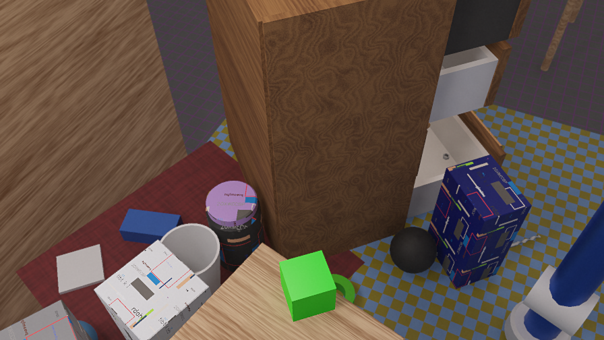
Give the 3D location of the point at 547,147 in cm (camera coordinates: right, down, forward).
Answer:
(41.4, -3.8, 90.2)

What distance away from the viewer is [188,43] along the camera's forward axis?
2.244 meters

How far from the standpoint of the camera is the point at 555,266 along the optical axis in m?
0.755

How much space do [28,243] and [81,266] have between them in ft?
1.400

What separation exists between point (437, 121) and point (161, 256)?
0.549 metres

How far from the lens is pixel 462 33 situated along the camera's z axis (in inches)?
21.94

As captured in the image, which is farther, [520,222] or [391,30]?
[520,222]

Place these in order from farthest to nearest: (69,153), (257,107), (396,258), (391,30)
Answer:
1. (69,153)
2. (396,258)
3. (257,107)
4. (391,30)

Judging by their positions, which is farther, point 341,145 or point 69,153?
point 69,153

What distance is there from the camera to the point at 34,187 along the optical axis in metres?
1.070

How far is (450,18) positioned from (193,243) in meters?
0.425

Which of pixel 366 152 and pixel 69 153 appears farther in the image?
pixel 69 153

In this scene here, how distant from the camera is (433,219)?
74.2cm

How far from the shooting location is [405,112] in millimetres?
594

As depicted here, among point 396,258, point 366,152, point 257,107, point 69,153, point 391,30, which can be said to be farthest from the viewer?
point 69,153

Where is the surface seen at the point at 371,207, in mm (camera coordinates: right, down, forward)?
(93, 50, 714)

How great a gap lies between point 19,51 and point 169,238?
0.502m

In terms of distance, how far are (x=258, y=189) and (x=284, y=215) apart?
0.097m

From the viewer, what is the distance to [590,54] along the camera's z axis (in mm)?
2157

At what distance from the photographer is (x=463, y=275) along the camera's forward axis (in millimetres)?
708

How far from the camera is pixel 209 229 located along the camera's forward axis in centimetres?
68.6

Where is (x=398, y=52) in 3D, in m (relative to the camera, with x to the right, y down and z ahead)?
(0.094, -0.115, 0.523)

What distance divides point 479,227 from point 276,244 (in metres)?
0.261
